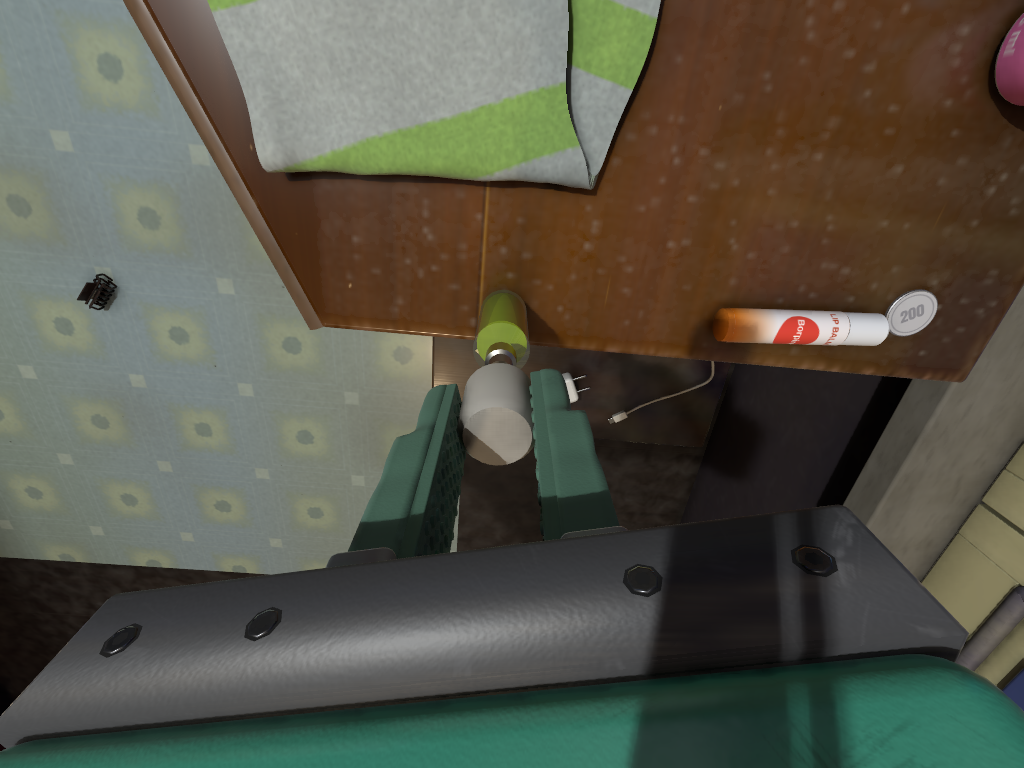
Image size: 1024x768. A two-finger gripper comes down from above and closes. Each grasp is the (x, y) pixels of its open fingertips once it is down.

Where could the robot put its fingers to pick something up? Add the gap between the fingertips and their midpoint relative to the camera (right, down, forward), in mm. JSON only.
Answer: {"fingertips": [[782, 356], [804, 286]], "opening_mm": 40, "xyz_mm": [153, -33, 243]}

